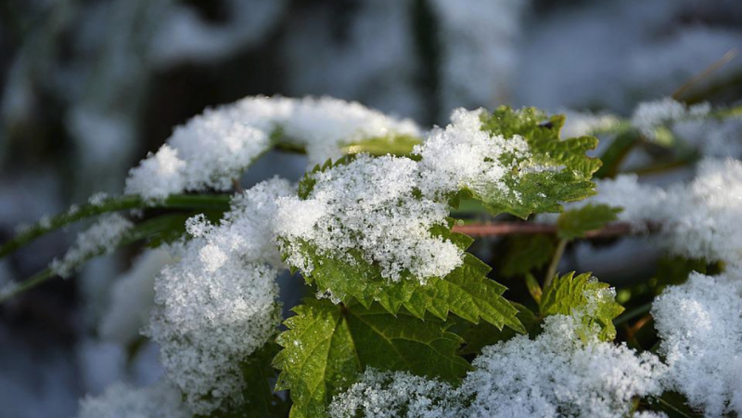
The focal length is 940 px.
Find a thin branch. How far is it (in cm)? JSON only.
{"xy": [549, 229], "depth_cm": 26.1}
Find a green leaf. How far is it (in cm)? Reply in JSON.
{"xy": [414, 291], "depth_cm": 20.9}
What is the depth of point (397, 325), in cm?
21.2
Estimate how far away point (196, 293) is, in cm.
21.7
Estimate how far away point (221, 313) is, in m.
0.215
